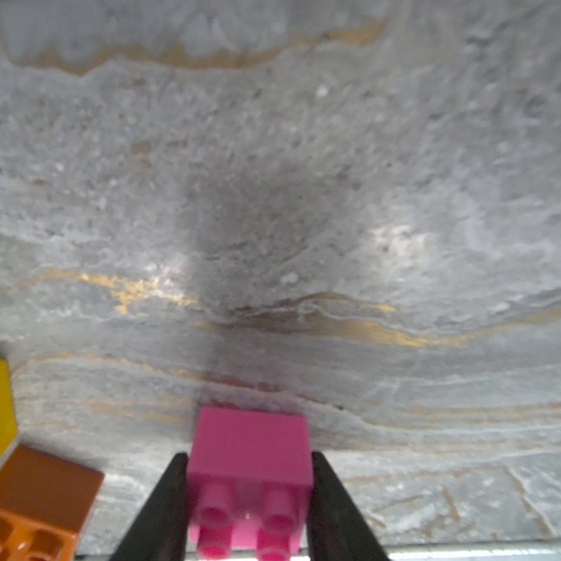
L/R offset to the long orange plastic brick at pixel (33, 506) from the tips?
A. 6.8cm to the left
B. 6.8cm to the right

A.

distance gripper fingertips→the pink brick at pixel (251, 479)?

1.6cm.

